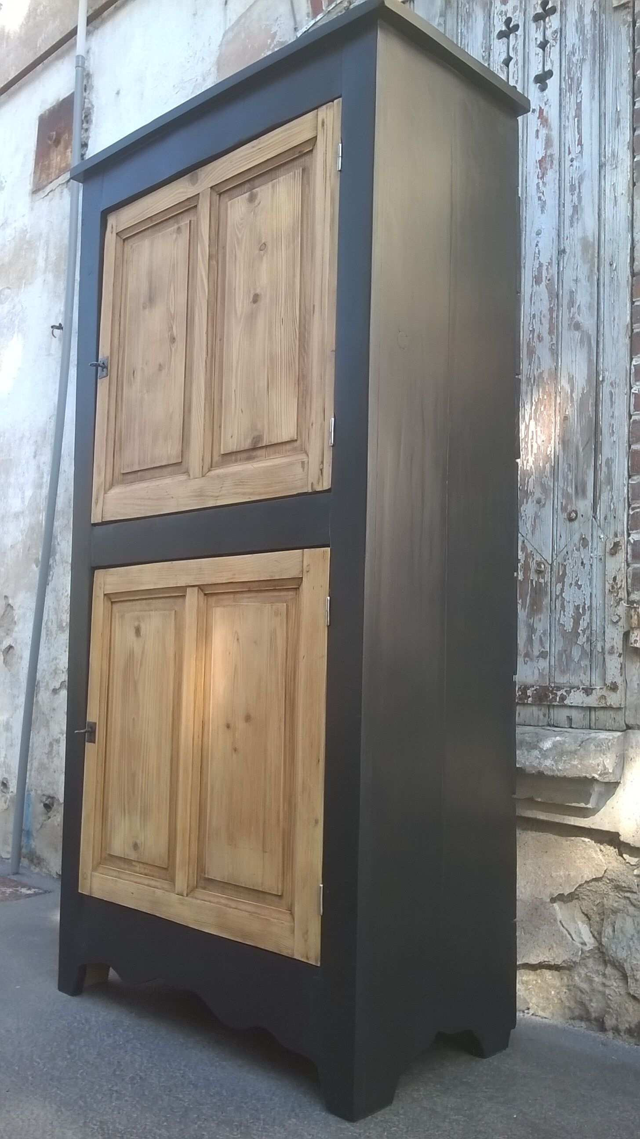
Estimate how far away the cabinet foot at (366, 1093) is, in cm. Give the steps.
Opposite edges: (318, 1075), (398, 1080)
True size ≈ 13.4 cm
Size in the image = √((398 - 318)² + (1080 - 1075)²) = 80 px
Focal length ≈ 1000 px
Distance = focal length × true size / size in the image = 1000 × 13.4 / 80 = 167.5 cm
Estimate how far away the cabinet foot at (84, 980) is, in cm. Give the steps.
Opposite edges: (58, 979), (108, 979)
True size ≈ 11.1 cm
Size in the image = 108 - 58 = 50 px
Distance = focal length × true size / size in the image = 1000 × 11.1 / 50 = 222.0 cm
